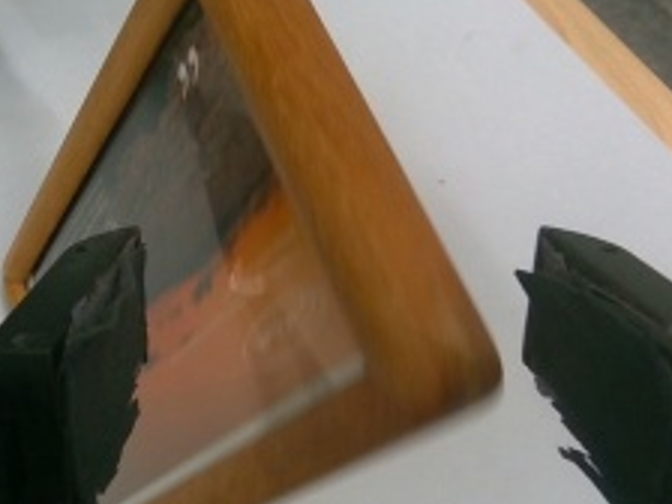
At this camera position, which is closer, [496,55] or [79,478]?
[79,478]

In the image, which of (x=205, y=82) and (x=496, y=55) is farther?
(x=496, y=55)

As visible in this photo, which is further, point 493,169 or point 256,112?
point 493,169

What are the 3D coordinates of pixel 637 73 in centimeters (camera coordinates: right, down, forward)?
(18.5, -11.1, 41.5)

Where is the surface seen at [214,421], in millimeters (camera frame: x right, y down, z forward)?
(-28, 39, 151)

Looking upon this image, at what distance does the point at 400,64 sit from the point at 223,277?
0.788 ft

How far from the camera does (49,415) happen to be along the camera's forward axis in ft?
0.218

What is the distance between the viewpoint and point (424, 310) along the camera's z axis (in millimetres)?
114

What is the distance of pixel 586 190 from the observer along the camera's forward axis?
34.3cm

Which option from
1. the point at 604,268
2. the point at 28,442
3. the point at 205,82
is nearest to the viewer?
the point at 28,442

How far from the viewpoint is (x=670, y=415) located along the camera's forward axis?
0.073 m

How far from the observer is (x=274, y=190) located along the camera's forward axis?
0.128 m

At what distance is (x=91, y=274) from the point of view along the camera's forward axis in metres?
0.083

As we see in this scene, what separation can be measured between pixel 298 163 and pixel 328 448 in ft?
0.177

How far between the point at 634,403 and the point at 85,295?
6.6 centimetres

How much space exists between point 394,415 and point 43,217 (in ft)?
0.509

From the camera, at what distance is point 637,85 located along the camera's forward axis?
16.10 inches

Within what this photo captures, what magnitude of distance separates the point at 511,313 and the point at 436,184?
0.071 metres

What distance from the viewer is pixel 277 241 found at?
0.428 feet

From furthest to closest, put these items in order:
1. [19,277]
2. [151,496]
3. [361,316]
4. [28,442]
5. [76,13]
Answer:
[76,13] > [19,277] > [151,496] > [361,316] > [28,442]

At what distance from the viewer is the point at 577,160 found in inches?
13.79

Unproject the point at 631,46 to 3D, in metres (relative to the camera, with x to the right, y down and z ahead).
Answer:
(0.636, -0.446, 1.454)

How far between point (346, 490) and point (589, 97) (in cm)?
25.4
